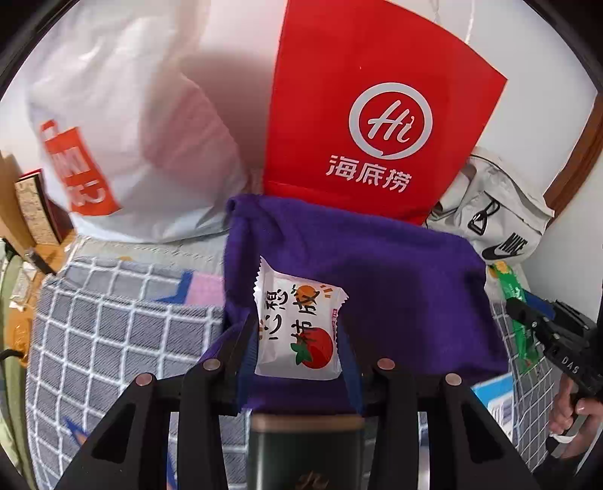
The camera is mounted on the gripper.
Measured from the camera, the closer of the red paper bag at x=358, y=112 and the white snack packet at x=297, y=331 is the white snack packet.
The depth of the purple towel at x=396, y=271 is 0.273 m.
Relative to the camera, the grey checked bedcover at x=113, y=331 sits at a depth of 0.170 m.
